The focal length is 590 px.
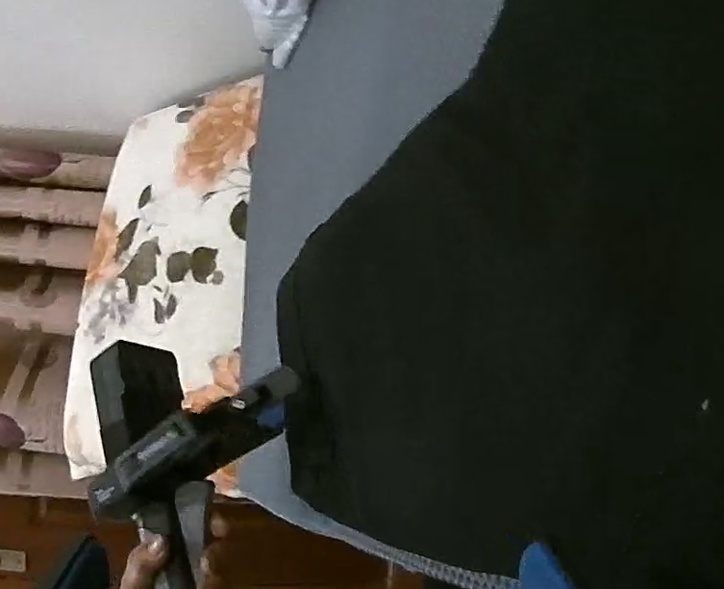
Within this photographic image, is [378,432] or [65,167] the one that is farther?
[65,167]

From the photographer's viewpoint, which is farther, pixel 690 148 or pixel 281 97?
pixel 281 97

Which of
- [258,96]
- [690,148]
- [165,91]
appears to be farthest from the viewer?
[165,91]

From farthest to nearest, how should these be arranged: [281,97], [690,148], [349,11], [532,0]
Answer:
1. [281,97]
2. [349,11]
3. [532,0]
4. [690,148]

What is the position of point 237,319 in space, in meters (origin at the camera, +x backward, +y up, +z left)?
(-0.715, -0.029, 0.153)

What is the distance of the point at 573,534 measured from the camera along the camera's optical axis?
0.167 meters

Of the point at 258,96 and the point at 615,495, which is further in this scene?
the point at 258,96

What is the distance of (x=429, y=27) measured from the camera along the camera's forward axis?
1.109 ft

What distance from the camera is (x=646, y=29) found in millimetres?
156

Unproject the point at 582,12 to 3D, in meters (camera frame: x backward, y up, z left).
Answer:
(-0.180, 0.100, -0.077)

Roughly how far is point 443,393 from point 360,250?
10.1 centimetres

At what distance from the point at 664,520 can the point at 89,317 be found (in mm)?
860

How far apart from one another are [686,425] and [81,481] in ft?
3.642

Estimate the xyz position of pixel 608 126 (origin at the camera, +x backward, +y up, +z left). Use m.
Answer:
(-0.172, 0.055, -0.078)

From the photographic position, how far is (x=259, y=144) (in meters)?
0.746

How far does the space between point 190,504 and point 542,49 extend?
339 mm

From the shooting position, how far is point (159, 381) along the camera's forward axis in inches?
16.00

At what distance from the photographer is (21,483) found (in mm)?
954

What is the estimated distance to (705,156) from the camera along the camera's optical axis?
138mm

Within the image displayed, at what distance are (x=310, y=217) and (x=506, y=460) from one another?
33.9 centimetres

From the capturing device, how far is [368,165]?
1.318 feet

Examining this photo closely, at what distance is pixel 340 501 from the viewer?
33.8cm

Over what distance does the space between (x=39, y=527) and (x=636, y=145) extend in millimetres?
1240
